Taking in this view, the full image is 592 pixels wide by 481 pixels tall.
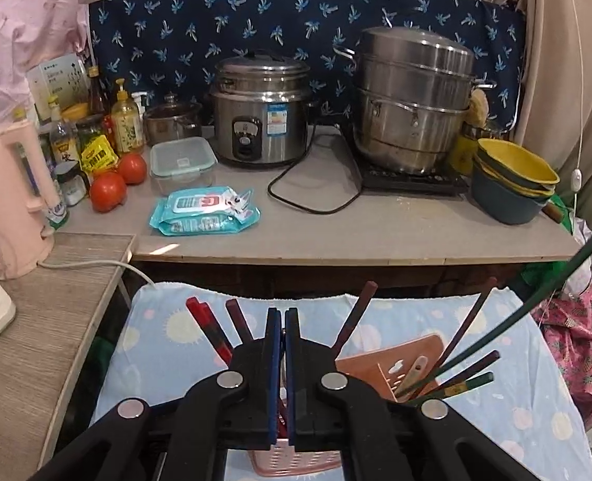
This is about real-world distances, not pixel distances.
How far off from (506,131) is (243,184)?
2.850ft

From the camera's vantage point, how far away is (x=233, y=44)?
81.4cm

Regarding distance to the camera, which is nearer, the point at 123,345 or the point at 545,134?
the point at 123,345

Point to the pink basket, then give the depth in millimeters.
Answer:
(387,372), 293 millimeters

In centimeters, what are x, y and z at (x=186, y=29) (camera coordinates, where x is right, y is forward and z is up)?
(-32.3, 77.3, 63.4)

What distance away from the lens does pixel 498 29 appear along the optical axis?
0.714 m

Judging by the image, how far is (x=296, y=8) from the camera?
0.745 metres

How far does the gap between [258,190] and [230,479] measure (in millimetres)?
561

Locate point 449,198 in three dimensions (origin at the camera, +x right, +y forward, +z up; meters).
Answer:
(0.380, 0.729, 0.102)

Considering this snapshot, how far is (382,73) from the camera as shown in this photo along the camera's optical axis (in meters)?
0.588

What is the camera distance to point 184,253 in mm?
528

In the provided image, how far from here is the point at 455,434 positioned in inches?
2.20

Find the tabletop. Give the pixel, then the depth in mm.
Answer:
(361,233), 598 mm

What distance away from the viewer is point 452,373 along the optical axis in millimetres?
388

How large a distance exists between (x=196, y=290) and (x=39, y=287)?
271mm

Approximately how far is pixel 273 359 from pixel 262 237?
18.99 inches

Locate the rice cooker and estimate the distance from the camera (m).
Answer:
[262,111], 0.669 m

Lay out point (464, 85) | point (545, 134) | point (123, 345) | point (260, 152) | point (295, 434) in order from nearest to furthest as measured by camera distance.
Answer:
point (295, 434) < point (123, 345) < point (464, 85) < point (260, 152) < point (545, 134)

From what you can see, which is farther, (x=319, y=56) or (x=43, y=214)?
(x=319, y=56)

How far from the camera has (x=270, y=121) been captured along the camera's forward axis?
0.688m

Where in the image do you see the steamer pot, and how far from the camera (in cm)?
[416,98], 57.9 cm
